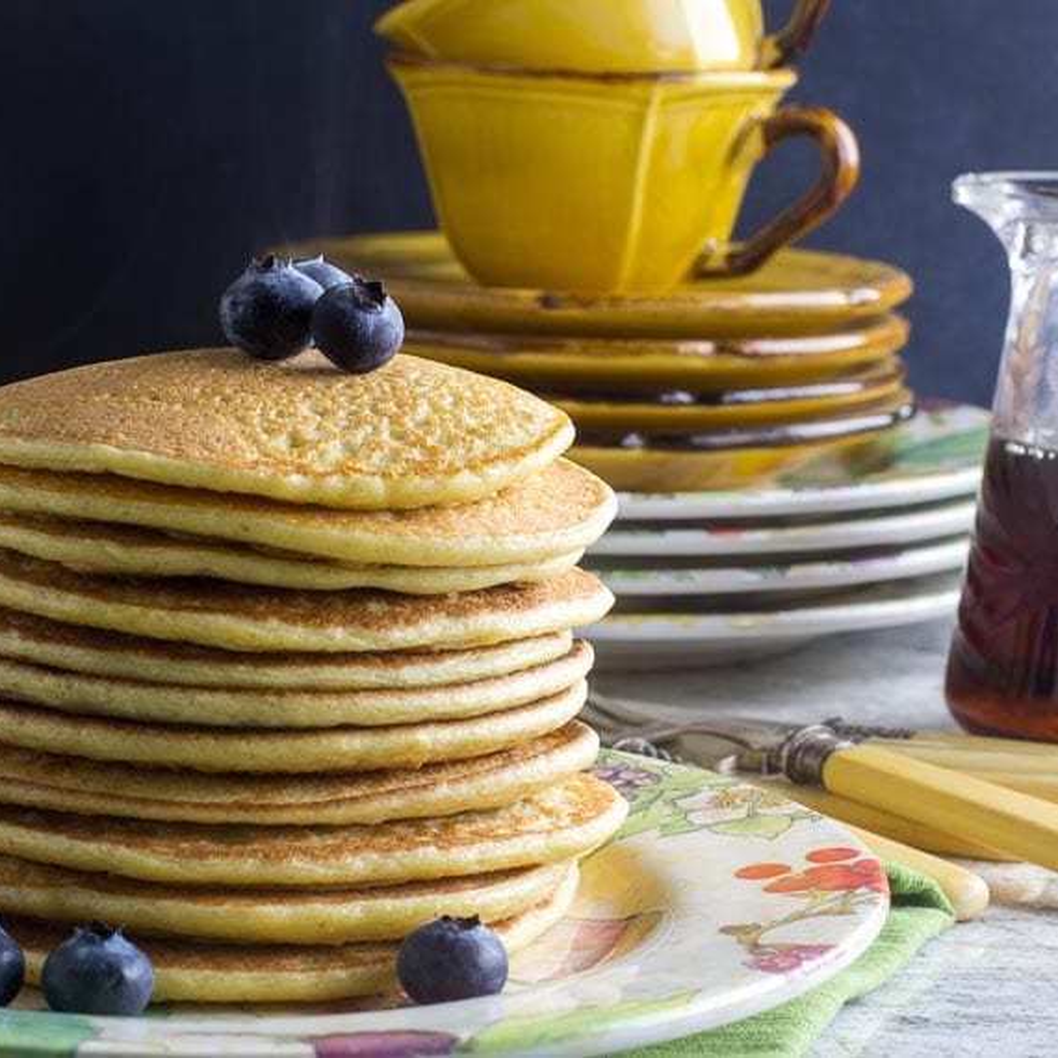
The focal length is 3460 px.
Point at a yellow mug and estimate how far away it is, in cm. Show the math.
Location: (611, 173)
Edges: (425, 166), (852, 180)
Apparent span = sqrt((852 - 425)**2 + (180 - 166)**2) = 427 px
Real span ~ 9.8 cm
Depth = focal length * real span / apparent span = 3460 * 9.8 / 427 = 79.4 cm
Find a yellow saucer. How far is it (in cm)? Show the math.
Location: (619, 316)
Edges: (279, 255), (903, 299)
Apparent span = sqrt((903 - 279)**2 + (299 - 255)**2) = 626 px
Real span ~ 13.8 cm
Depth = focal length * real span / apparent span = 3460 * 13.8 / 626 = 76.3 cm
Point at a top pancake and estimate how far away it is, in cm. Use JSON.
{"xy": [294, 524], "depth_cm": 51.6}
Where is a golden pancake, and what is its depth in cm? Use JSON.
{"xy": [290, 845], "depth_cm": 52.2}
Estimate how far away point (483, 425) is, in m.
0.550
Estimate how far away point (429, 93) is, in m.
0.797
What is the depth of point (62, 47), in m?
0.957
